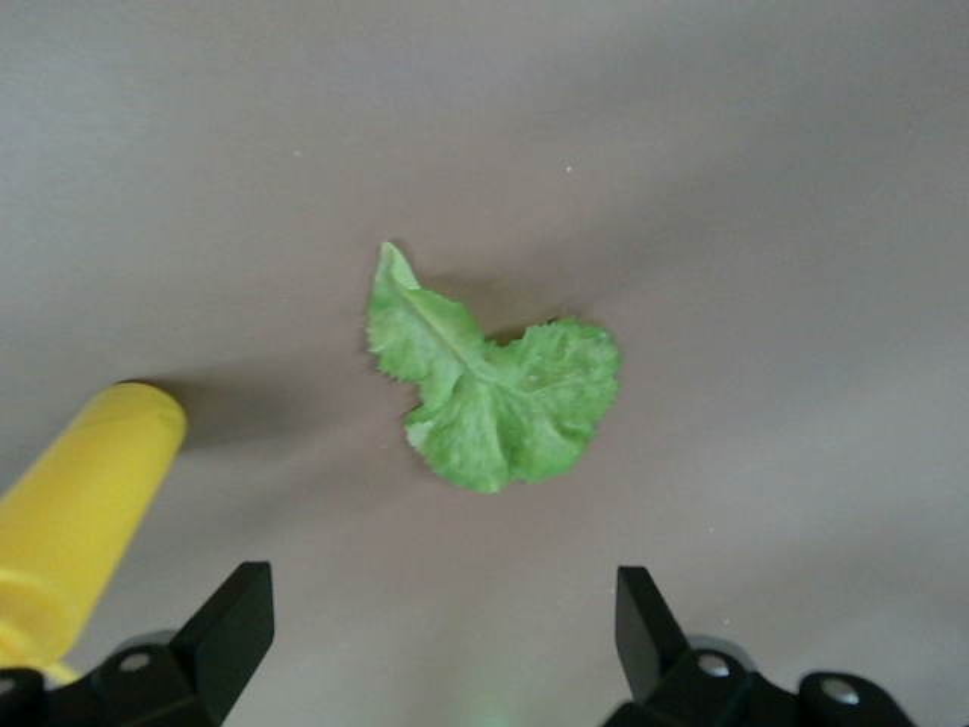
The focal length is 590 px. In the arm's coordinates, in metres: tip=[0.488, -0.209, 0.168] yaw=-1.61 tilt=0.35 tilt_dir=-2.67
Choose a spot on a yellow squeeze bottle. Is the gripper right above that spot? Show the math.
Yellow squeeze bottle: at (71, 514)
Where the gripper would land: (409, 354)
Error right in the picture ≈ -0.131 m
Error up in the picture ≈ -0.013 m
Picture right, in the arm's axes = (cos(yaw), sin(yaw)) = (cos(-1.61), sin(-1.61)) = (-0.039, -0.999)
Picture up, in the arm's axes = (-sin(yaw), cos(yaw)) = (0.999, -0.039)
Move = error right · picture right + error up · picture up = -0.131 · (-0.039, -0.999) + (-0.013) · (0.999, -0.039) = (-0.008, 0.131) m
New position = tip + move = (0.488, -0.209) + (-0.008, 0.131) = (0.480, -0.078) m
Distance to move = √((-0.008)² + 0.131²) = 0.131 m
Lined up (within 0.02 m)? 0.131 ≥ 0.02, so no
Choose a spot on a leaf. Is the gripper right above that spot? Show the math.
Leaf: at (509, 412)
Where the gripper would land: (409, 354)
Error right in the picture ≈ 0.054 m
Error up in the picture ≈ -0.040 m
Picture right, in the arm's axes = (cos(yaw), sin(yaw)) = (cos(-1.61), sin(-1.61)) = (-0.039, -0.999)
Picture up, in the arm's axes = (-sin(yaw), cos(yaw)) = (0.999, -0.039)
Move = error right · picture right + error up · picture up = 0.054 · (-0.039, -0.999) + (-0.040) · (0.999, -0.039) = (-0.042, -0.052) m
New position = tip + move = (0.488, -0.209) + (-0.042, -0.052) = (0.446, -0.261) m
Distance to move = √((-0.042)² + (-0.052)²) = 0.067 m
Lined up (within 0.02 m)? 0.067 ≥ 0.02, so no
